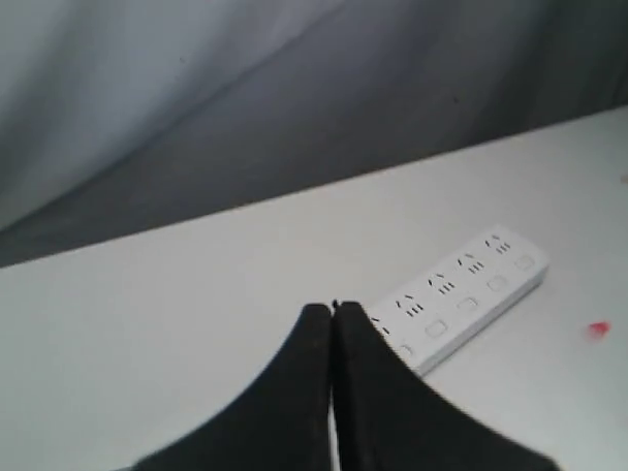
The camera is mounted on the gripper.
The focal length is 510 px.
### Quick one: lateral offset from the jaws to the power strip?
Right: 0.115 m.

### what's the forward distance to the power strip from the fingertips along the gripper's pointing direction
0.323 m.

